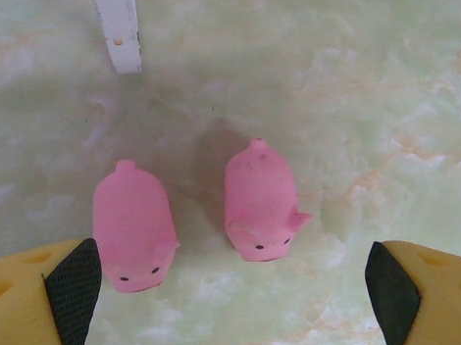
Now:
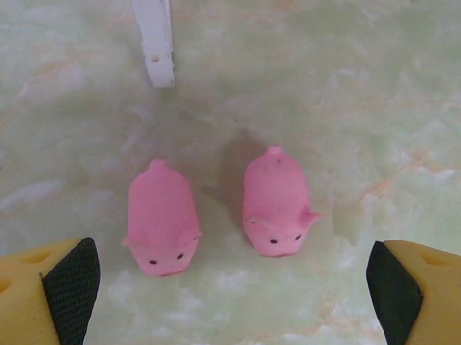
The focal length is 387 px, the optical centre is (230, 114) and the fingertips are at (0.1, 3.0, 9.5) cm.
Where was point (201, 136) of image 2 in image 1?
[174, 128]
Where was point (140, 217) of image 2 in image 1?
[107, 229]
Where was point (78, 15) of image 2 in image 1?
out of view
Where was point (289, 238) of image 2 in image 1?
[277, 243]
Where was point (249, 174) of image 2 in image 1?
[231, 173]
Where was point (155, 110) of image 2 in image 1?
[120, 99]
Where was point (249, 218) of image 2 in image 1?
[232, 223]
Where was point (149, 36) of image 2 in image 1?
[110, 15]
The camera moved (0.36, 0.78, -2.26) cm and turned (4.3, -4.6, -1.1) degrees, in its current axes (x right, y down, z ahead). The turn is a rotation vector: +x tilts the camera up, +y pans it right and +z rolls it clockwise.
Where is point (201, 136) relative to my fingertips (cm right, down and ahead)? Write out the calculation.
In image 1: (174, 128)
Lens distortion: small
Without the rotation = (174, 128) rotated by (-4.3, 4.6, 1.1) degrees = (205, 156)
Disparity in y = 156 − 136 = 20 px
Pixels from centre = 156 − 114 = 42 px
Depth = (focal length × move down − pixels from centre × move ahead) ÷ disparity = (387 × 0.78 − 42 × (-2.26)) ÷ 20 = (301.86 − (-94.92)) ÷ 20 = 396.78 ÷ 20 = 19.8 cm
Right of the camera = (x − centre x) × depth ÷ focal length = (201 − 230) × 19.8 ÷ 387 = -1.5 cm
Down from the camera = (y − centre y) × depth ÷ focal length = (136 − 114) × 19.8 ÷ 387 = 1.1 cm
From the fingertips = (right, down, depth) − fingertips = (-1.5, 1.1, 19.8) − (0.1, 3.0, 9.5) = (-1.6, -1.9, 10.3) cm
Is that point where the fingertips would close? no
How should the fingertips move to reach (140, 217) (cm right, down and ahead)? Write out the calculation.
In image 1: (107, 229)
Lens distortion: small
Without the rotation = (107, 229) rotated by (-4.3, 4.6, 1.1) degrees = (135, 256)
Disparity in y = 256 − 217 = 39 px
Pixels from centre = 256 − 114 = 142 px
Depth = (focal length × move down − pixels from centre × move ahead) ÷ disparity = (387 × 0.78 − 142 × (-2.26)) ÷ 39 = (301.86 − (-320.92)) ÷ 39 = 622.78 ÷ 39 = 16.0 cm
Right of the camera = (x − centre x) × depth ÷ focal length = (140 − 230) × 16.0 ÷ 387 = -3.7 cm
Down from the camera = (y − centre y) × depth ÷ focal length = (217 − 114) × 16.0 ÷ 387 = 4.3 cm
From the fingertips = (right, down, depth) − fingertips = (-3.7, 4.3, 16.0) − (0.1, 3.0, 9.5) = (-3.8, 1.3, 6.5) cm
Is that point where the fingertips would close? no
